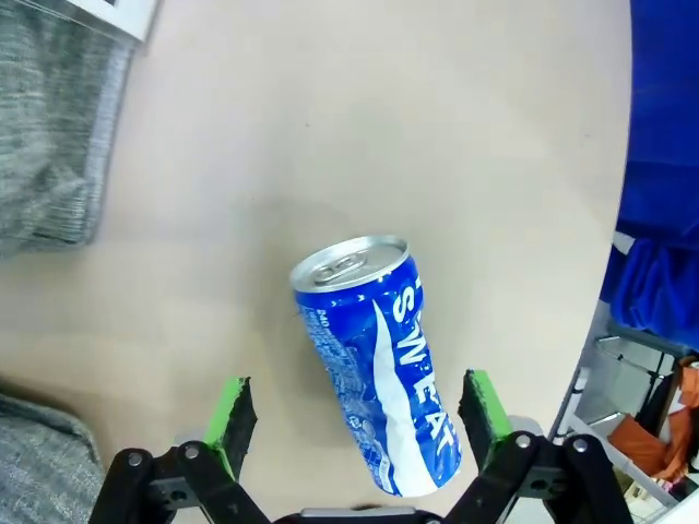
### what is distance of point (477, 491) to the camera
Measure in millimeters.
75 mm

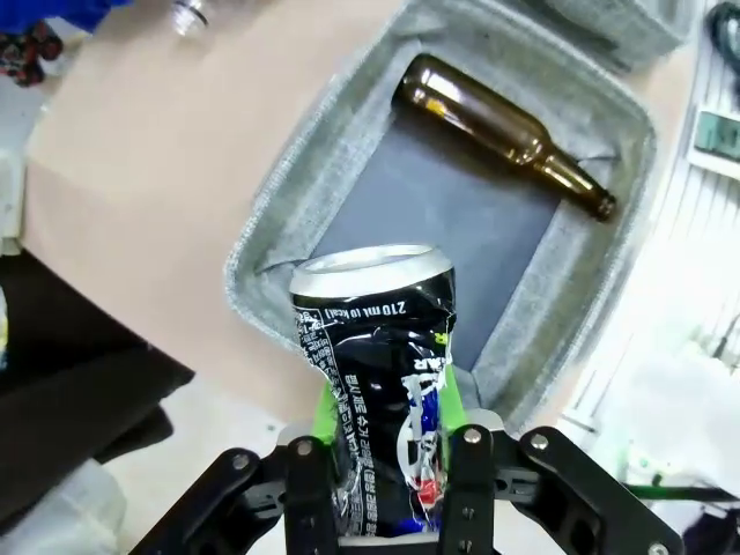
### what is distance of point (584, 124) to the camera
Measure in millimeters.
316 mm

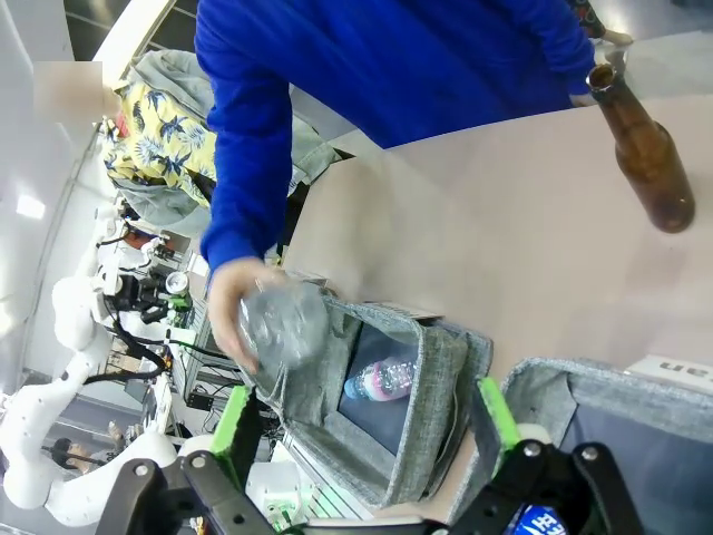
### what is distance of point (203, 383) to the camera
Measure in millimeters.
2429 mm

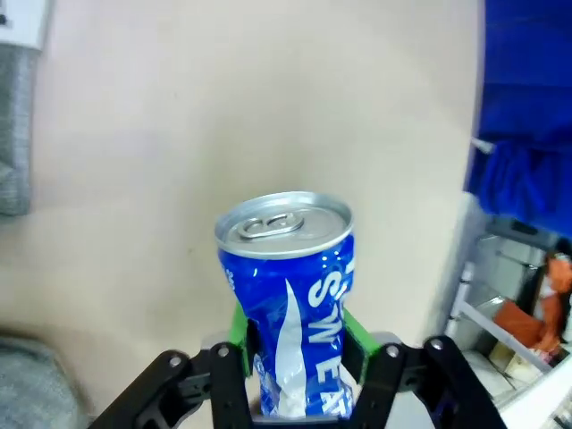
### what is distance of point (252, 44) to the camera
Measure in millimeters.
159 mm

